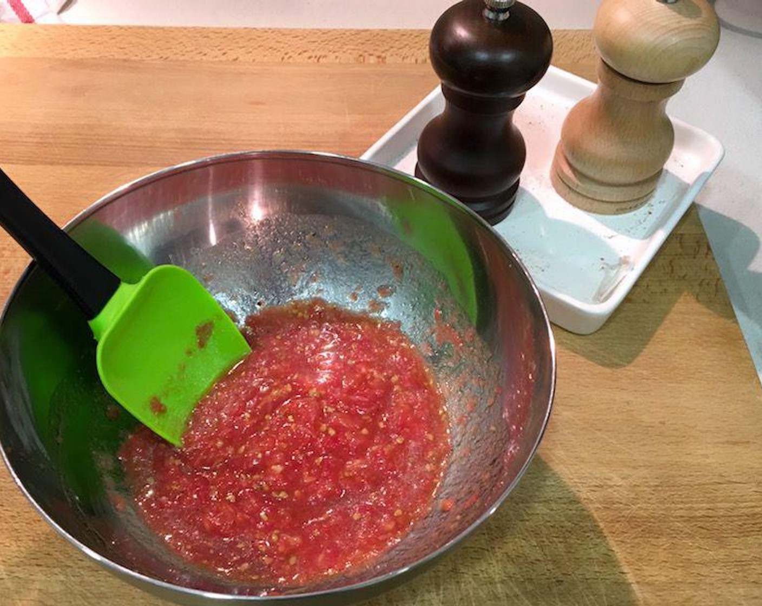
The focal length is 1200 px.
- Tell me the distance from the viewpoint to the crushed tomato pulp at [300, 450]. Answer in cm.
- ~53.9 cm
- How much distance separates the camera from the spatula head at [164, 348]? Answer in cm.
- ~54.9 cm
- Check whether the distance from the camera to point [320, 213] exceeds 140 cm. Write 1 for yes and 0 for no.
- 0
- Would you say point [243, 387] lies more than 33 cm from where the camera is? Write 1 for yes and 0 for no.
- 1
